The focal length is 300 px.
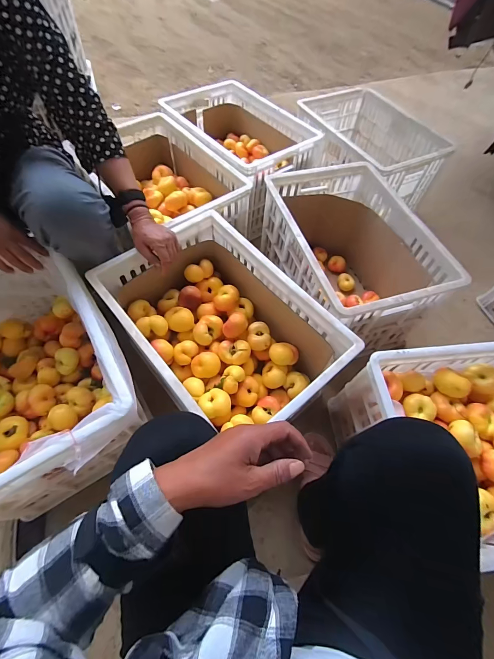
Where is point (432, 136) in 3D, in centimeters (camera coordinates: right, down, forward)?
(62.9, -65.4, 102.8)

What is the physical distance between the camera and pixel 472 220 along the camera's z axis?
1205mm

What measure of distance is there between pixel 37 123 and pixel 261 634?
1017mm

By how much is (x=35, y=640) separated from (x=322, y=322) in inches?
23.01

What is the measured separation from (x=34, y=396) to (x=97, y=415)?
1.049 feet

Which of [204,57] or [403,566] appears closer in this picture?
[403,566]

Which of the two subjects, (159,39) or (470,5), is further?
(159,39)

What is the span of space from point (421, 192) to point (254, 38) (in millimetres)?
1878

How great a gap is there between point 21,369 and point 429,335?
3.912 ft

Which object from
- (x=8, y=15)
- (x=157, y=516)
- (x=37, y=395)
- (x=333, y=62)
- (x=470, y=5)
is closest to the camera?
(x=157, y=516)

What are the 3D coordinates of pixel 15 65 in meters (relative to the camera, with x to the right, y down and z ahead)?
(-0.443, -0.504, 0.578)

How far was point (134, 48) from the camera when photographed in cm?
192.6

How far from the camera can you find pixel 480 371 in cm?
64.7

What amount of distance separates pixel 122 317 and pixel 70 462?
0.27m

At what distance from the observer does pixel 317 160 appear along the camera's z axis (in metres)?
1.07

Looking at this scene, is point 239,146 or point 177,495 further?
point 239,146

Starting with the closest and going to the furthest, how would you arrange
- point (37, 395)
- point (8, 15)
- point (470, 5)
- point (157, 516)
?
point (157, 516)
point (8, 15)
point (37, 395)
point (470, 5)

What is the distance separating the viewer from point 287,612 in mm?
265

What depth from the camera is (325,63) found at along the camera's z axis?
76.25 inches

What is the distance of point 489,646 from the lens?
0.60m

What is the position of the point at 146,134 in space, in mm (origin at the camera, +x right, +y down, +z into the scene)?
(-334, -646, 1002)

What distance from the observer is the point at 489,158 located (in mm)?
1230

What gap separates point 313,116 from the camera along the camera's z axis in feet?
3.44
